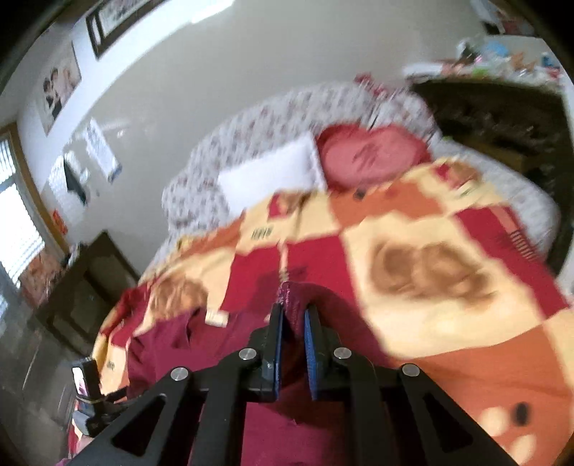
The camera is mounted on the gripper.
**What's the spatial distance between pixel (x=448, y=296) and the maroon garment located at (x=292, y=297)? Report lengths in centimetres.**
26.4 cm

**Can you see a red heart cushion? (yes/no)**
yes

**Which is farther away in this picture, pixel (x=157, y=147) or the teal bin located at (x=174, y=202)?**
not in this picture

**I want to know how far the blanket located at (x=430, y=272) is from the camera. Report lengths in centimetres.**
29.5 cm

